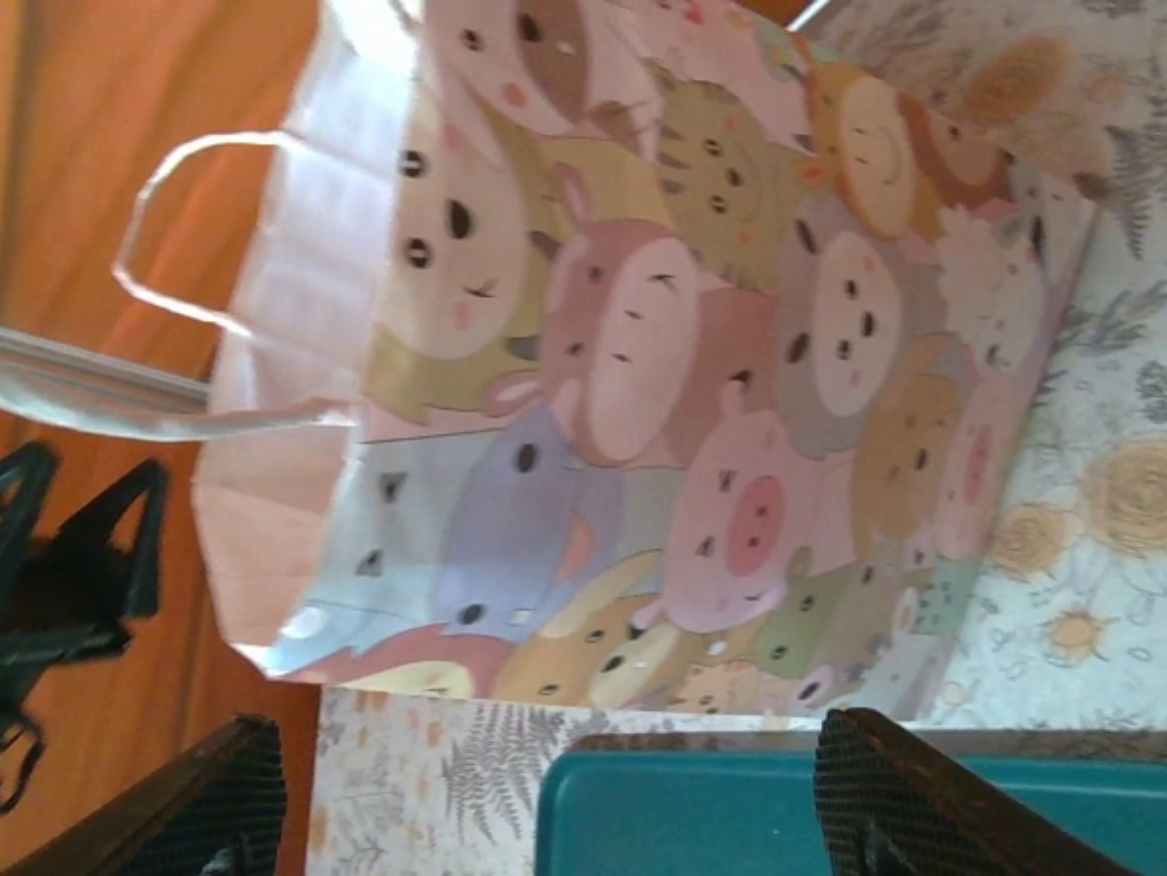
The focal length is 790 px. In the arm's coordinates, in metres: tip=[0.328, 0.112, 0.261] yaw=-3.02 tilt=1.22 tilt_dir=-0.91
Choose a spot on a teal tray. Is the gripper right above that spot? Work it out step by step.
Teal tray: pixel (677, 858)
Going straight down, the gripper lands: right of the image
Error right in the image ≈ -0.231 m
Error up in the image ≈ -0.004 m
Image right, in the arm's axes = (cos(yaw), sin(yaw)) = (cos(-3.02), sin(-3.02)) = (-0.993, -0.121)
Image up, in the arm's axes = (-sin(yaw), cos(yaw)) = (0.121, -0.993)
Move = error right × image right + error up × image up = -0.231 × (-0.993, -0.121) + (-0.004) × (0.121, -0.993) = (0.229, 0.032) m
Goal = tip + move = (0.328, 0.112) + (0.229, 0.032) = (0.557, 0.144) m
Distance to move = √(0.229² + 0.032²) = 0.231 m
Lined up (within 0.02 m)? 0.231 ≥ 0.02, so no
